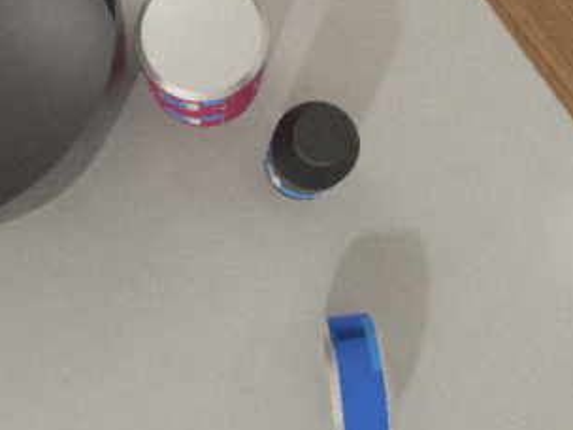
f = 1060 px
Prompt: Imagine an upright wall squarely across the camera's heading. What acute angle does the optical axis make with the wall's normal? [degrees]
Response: 85°

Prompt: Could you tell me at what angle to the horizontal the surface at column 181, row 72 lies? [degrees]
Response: 0°

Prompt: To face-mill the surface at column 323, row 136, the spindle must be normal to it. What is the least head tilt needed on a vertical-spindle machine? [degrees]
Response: 0°

